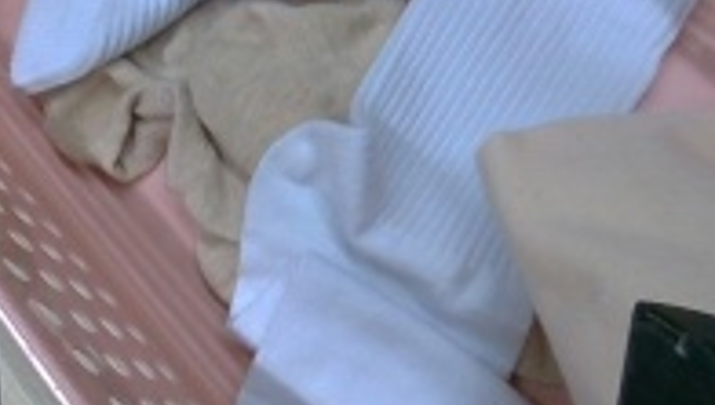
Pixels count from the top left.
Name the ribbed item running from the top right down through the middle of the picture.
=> A white sock
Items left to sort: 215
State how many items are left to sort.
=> There are 215 items left to sort.
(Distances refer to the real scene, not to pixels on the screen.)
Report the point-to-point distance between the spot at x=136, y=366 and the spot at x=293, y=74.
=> They're about 0.096 m apart.
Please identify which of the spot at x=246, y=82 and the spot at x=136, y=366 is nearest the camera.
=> The spot at x=136, y=366 sits closer.
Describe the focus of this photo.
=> The photo is soft and somewhat blurry, with little fine detail.
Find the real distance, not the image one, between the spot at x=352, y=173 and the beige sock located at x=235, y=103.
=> The distance is about 0.050 m.
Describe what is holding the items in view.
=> They are lying in a pink plastic basket with small holes in its side.
